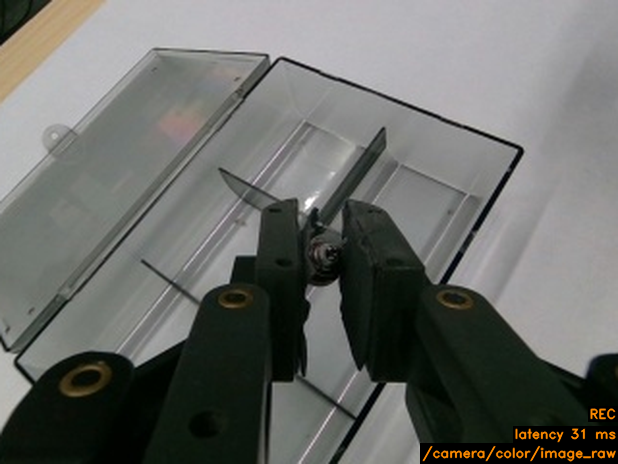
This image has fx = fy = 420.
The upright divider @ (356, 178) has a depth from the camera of 21 centimetres.
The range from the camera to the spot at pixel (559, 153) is 22 centimetres.
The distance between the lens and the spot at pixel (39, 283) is 22 centimetres.
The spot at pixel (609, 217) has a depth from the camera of 20 centimetres.
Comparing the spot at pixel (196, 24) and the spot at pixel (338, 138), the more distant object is the spot at pixel (196, 24).
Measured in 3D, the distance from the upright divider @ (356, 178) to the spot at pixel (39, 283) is 18 centimetres.
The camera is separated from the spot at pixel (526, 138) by 22 centimetres.
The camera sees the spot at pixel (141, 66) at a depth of 29 centimetres.
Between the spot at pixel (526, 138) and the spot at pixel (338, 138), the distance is 10 centimetres.
